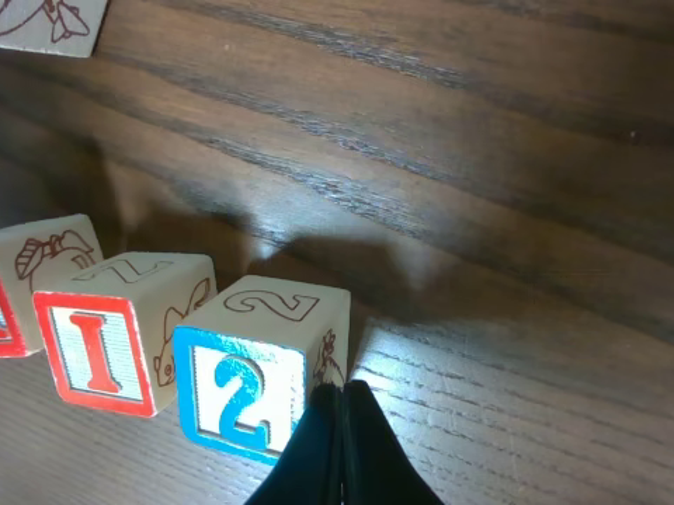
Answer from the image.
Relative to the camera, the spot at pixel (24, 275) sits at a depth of 4.2 in.
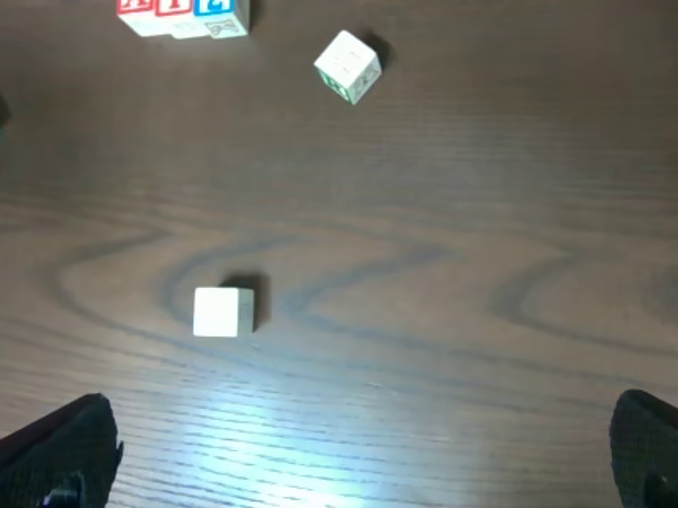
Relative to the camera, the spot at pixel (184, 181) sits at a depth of 14.6 in.
